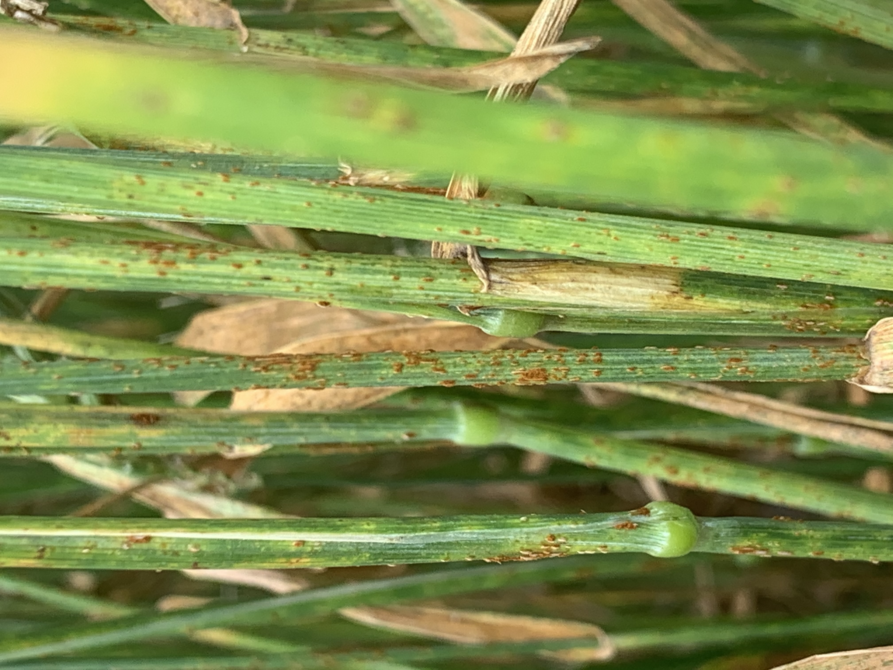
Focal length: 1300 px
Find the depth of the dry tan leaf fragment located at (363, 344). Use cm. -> 11.6
